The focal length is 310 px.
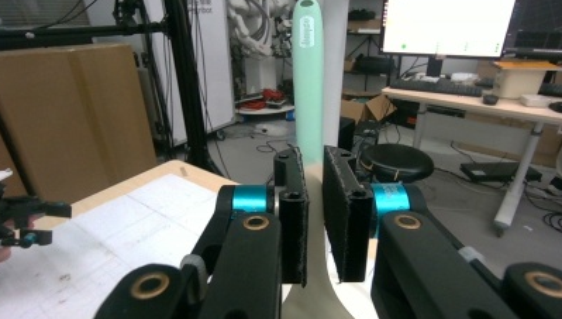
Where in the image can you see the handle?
(306, 83)

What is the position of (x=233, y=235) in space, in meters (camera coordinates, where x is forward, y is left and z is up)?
(0.063, 0.010, -0.016)

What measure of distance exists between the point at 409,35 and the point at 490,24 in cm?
37.1

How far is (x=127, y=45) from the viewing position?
1.92 m

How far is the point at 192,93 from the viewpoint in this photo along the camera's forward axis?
156.0 centimetres

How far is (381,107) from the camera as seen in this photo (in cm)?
276.2

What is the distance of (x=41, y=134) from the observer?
1652 mm

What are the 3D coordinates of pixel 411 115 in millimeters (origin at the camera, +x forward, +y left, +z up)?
(2841, -1215, 412)

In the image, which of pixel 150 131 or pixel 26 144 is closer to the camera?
pixel 26 144

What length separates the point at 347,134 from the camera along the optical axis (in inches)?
78.06

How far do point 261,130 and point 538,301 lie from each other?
296.2 centimetres

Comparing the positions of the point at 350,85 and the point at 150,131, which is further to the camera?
the point at 350,85

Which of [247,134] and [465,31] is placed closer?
[465,31]

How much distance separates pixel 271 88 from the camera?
3401 mm

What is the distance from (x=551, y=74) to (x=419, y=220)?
199.8 cm

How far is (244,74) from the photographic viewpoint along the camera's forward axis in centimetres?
335.0

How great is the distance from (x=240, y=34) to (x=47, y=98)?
5.960ft

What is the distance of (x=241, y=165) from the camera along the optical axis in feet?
7.63
